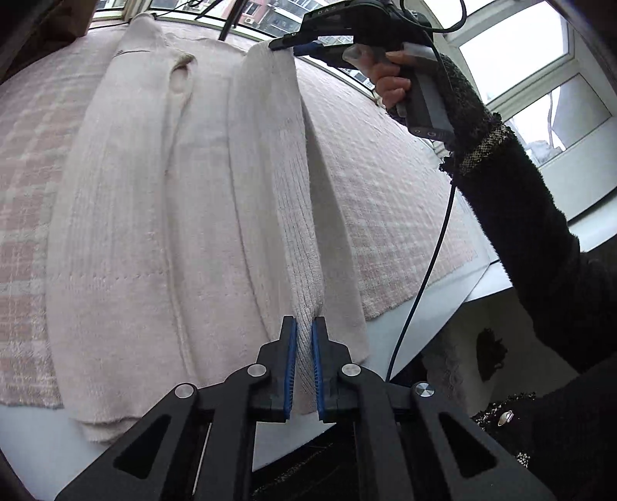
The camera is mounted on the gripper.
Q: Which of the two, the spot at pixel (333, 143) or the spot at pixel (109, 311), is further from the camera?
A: The spot at pixel (333, 143).
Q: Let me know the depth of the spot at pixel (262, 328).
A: ~6.1 inches.
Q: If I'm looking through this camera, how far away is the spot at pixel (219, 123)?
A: ~8.2 inches.
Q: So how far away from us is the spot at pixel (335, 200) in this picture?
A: ~10.0 inches.
